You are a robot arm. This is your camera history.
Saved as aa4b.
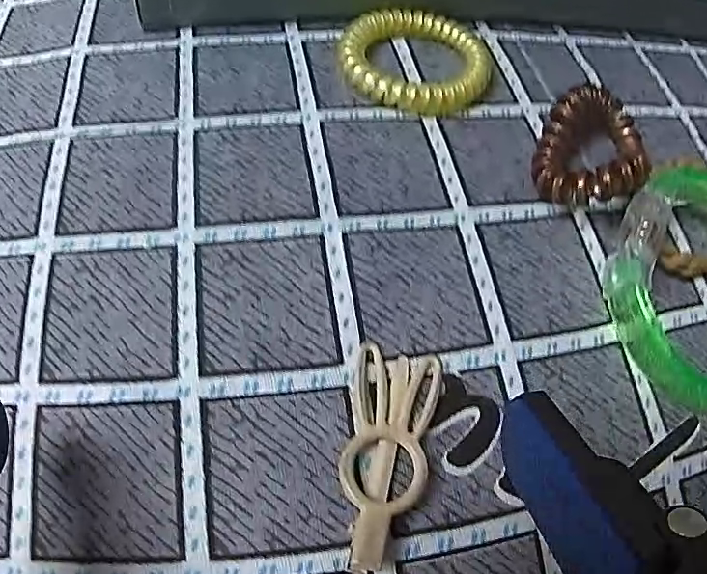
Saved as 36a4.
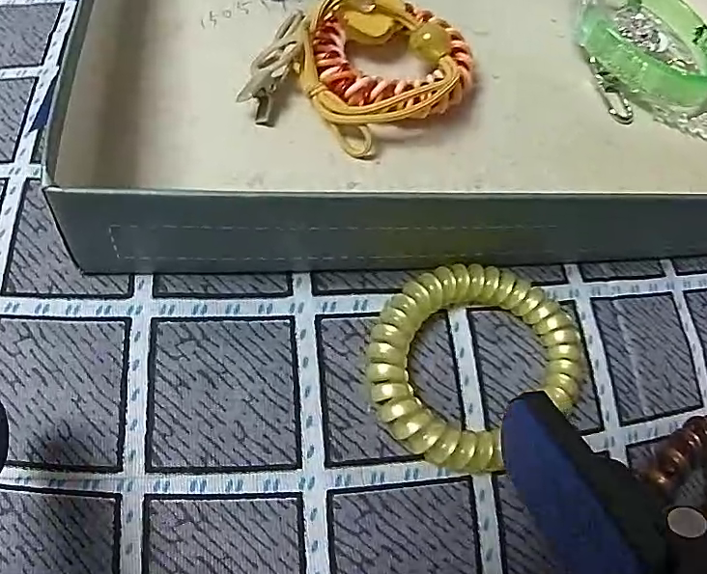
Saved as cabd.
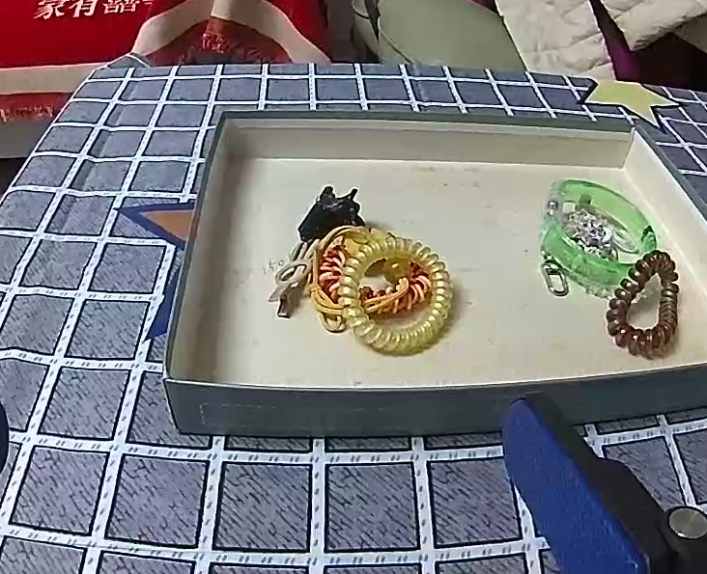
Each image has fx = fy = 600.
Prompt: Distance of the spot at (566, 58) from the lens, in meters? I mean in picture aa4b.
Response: about 0.223m

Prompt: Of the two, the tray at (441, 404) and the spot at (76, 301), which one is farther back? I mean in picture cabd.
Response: the spot at (76, 301)

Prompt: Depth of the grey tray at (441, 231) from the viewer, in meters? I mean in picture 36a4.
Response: about 0.138m

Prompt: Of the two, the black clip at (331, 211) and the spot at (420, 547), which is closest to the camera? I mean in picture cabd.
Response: the spot at (420, 547)

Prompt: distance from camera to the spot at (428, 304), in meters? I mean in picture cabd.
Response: about 0.285m

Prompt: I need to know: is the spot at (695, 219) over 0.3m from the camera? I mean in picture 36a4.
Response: no

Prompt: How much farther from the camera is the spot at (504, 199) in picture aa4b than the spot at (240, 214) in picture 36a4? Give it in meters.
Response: 0.055m

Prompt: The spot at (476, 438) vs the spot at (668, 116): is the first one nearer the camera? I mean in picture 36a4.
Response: yes

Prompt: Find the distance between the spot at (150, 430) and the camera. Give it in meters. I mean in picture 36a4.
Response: about 0.126m

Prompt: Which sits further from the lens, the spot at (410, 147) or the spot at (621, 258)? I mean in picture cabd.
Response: the spot at (410, 147)

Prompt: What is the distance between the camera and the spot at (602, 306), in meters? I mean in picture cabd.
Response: about 0.297m

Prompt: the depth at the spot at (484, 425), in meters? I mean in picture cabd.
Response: about 0.235m

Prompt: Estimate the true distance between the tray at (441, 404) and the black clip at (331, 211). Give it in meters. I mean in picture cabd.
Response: about 0.132m

